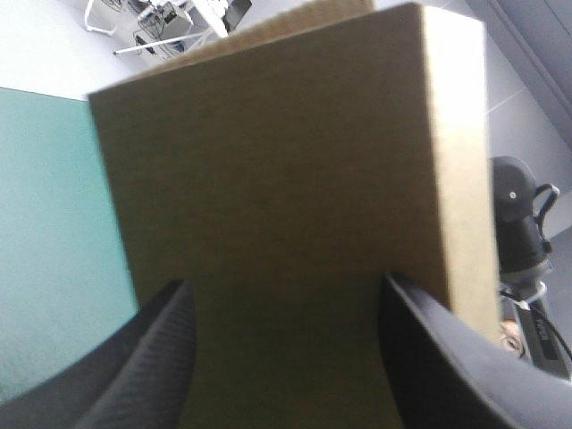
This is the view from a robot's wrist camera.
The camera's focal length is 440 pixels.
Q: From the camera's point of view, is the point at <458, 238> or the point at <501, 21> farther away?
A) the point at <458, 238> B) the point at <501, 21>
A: B) the point at <501, 21>
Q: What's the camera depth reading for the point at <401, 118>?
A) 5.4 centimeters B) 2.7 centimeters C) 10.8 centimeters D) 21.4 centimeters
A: C) 10.8 centimeters
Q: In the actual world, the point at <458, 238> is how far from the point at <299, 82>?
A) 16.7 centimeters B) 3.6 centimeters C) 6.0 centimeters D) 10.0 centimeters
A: C) 6.0 centimeters
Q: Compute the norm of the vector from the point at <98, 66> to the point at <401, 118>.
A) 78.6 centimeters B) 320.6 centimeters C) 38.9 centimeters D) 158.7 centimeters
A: B) 320.6 centimeters
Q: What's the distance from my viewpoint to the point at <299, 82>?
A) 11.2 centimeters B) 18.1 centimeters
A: A) 11.2 centimeters
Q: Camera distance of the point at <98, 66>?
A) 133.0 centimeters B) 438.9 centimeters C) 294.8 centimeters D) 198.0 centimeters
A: C) 294.8 centimeters
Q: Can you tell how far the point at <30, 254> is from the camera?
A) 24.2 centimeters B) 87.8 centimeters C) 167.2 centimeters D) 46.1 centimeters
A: D) 46.1 centimeters
